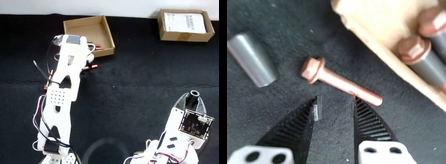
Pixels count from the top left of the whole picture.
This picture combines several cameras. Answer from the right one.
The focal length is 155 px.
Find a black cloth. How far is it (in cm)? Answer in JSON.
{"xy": [268, 113], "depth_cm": 13.9}
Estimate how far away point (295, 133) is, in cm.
9.0
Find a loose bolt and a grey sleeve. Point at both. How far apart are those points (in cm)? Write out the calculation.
Loose bolt: pixel (340, 80), depth ≈ 12.3 cm
Grey sleeve: pixel (252, 58), depth ≈ 10.2 cm
Offset in the image plane ≈ 6.0 cm
Depth offset = 12.3 − 10.2 = 2.1 cm
Total distance = √(offset in the image plane² + depth offset²) = √(6.0² + 2.1²) = 6.4 cm
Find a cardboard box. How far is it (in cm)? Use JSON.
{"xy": [381, 38], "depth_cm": 11.7}
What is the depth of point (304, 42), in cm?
11.2
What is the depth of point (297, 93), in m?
0.13
